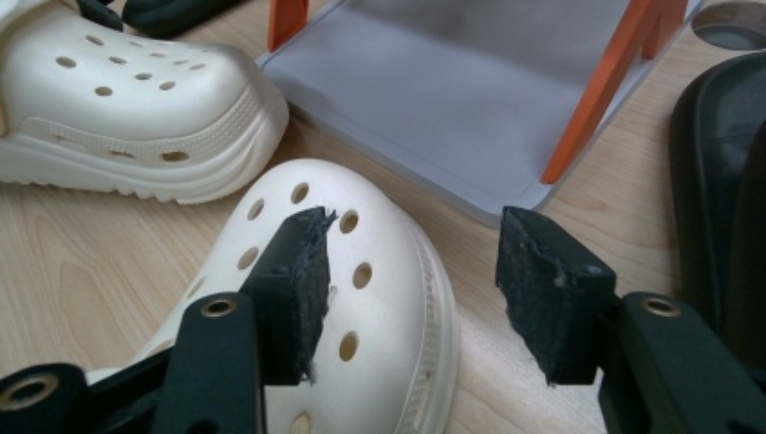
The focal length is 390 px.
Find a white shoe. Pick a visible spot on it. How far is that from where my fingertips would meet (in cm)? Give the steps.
Where the fingertips would meet: at (413, 239), depth ≈ 11.2 cm
White shoe: at (150, 118), depth ≈ 20.0 cm
Forward = object depth - fingertip depth = 20.0 - 11.2 = 8.8 cm
Right of the fingertips ≈ -12.7 cm
Down from the fingertips ≈ -5.7 cm
Straight-line distance = √(forward² + right² + down²) = √(8.8² + (-12.7)² + (-5.7)²) = 16.5 cm
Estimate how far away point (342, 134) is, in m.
0.251
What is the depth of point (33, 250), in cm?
26.3
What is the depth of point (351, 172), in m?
0.162
